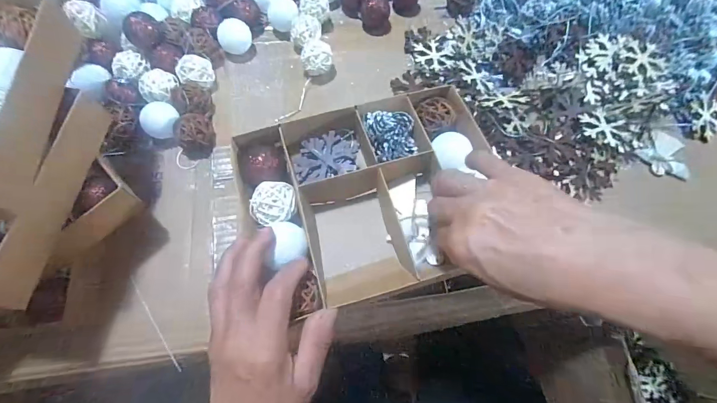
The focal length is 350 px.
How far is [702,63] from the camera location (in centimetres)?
41.4

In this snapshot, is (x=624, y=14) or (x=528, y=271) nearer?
(x=528, y=271)

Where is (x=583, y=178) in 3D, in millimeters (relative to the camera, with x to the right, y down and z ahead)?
(237, -24, 371)

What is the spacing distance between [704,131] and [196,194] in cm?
56.8

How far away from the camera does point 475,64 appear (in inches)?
17.08

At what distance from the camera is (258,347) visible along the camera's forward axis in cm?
21.9

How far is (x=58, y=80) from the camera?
255 millimetres

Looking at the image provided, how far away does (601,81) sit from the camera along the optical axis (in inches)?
15.73

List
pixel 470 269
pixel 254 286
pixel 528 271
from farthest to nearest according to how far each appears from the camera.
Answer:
pixel 254 286
pixel 470 269
pixel 528 271

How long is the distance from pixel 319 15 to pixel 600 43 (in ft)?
1.076

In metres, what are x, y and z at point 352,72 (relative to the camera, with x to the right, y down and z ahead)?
(-0.008, -0.184, 0.502)

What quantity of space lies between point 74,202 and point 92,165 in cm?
3.4

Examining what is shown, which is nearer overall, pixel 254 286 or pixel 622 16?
pixel 254 286

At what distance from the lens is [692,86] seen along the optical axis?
1.351 feet

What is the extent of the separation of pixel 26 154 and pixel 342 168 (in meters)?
0.219

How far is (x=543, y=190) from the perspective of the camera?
21.1 centimetres

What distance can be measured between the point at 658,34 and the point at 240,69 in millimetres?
489

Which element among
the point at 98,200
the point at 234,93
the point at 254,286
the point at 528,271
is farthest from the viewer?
the point at 234,93

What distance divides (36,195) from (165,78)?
0.199m

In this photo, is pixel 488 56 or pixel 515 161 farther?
pixel 488 56

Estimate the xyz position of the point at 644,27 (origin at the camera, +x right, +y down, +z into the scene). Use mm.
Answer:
(329, -201, 406)

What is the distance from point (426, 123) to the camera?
32.1cm

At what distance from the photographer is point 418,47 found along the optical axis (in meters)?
0.430
